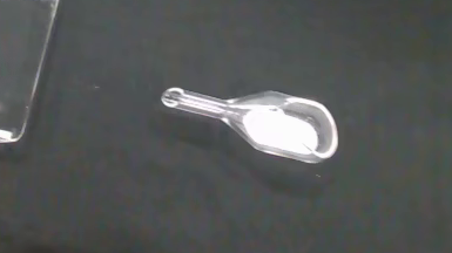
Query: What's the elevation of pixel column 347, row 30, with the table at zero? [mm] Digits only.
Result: 0
